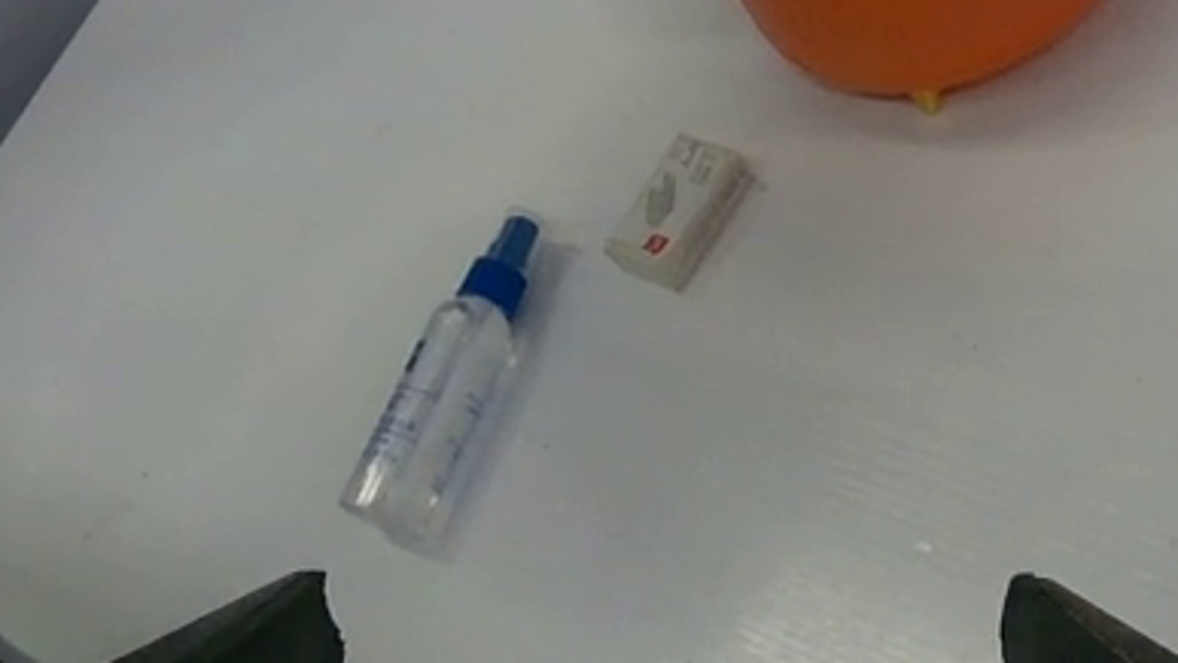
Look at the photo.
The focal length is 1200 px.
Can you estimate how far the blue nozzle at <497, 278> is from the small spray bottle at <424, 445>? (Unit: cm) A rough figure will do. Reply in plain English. A straight line from the small spray bottle at <424, 445> to the blue nozzle at <497, 278> would be 7 centimetres long.
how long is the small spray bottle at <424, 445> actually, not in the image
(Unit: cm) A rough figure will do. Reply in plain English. The object referred to as the small spray bottle at <424, 445> is roughly 13 centimetres long.
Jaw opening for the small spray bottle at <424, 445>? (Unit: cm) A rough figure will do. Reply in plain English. To grasp the small spray bottle at <424, 445>, the gripper must open about 3 centimetres.
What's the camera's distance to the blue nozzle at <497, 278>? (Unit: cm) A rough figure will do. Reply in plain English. The blue nozzle at <497, 278> has a depth from the camera of 44 centimetres.
